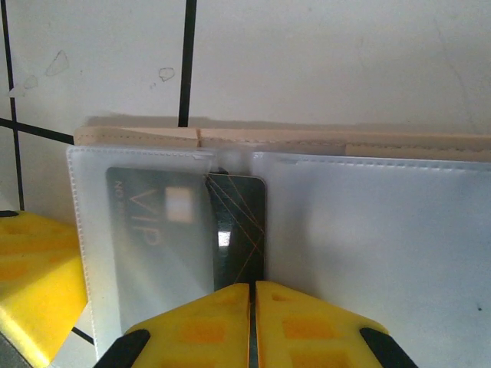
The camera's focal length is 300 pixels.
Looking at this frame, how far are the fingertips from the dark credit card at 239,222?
0.025 meters.
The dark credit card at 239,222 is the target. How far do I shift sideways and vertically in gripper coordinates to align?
Left: 0.004 meters, up: 0.024 meters.
